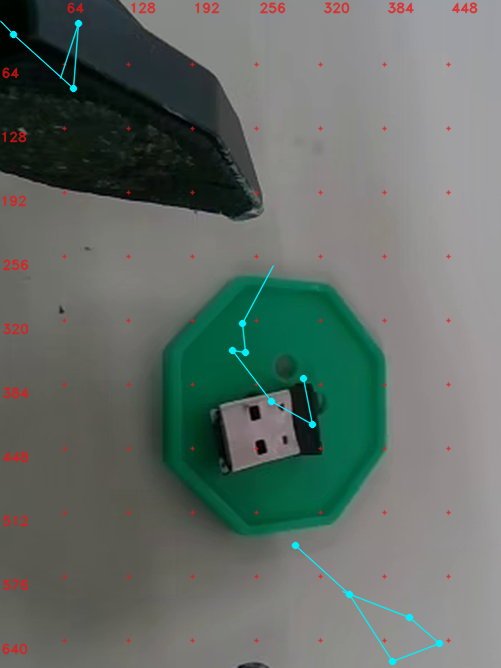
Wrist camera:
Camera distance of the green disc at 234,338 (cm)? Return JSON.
{"estimate_cm": 12.2}
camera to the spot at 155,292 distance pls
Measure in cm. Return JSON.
{"estimate_cm": 11.6}
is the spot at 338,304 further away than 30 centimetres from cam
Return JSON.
{"estimate": false}
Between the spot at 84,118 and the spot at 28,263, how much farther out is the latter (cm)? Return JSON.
{"estimate_cm": 3.6}
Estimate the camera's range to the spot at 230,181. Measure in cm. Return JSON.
{"estimate_cm": 8.9}
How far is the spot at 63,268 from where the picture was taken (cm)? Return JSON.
{"estimate_cm": 10.8}
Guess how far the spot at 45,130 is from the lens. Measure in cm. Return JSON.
{"estimate_cm": 7.1}
